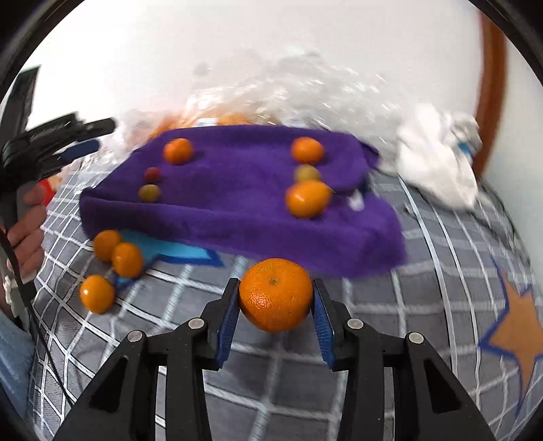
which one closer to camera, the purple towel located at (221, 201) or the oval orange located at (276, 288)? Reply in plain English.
The nearer one is the oval orange.
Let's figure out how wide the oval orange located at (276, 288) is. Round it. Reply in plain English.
Somewhere near 0.04 metres.
